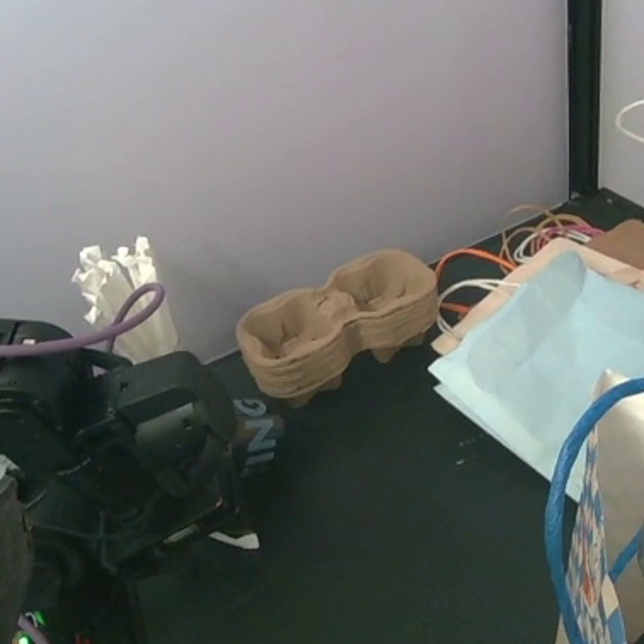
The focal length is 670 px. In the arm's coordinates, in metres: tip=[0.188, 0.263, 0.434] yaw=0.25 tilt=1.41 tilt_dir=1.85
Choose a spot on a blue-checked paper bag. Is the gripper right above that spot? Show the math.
Blue-checked paper bag: at (590, 586)
Going straight down, the gripper lands: below the image
Error right in the image ~ 0.065 m
Error up in the image ~ 0.082 m
Image right, in the arm's axes = (cos(yaw), sin(yaw)) = (cos(0.25), sin(0.25)) = (0.969, 0.247)
Image up, in the arm's axes = (-sin(yaw), cos(yaw)) = (-0.247, 0.969)
Move = error right * image right + error up * image up = 0.065 * (0.969, 0.247) + 0.082 * (-0.247, 0.969) = (0.043, 0.096) m
New position = tip + move = (0.188, 0.263) + (0.043, 0.096) = (0.231, 0.359) m
Length of the move = sqrt(0.043**2 + 0.096**2) = 0.105 m
Lined up (within 0.02 m)? 0.105 >= 0.02, so no
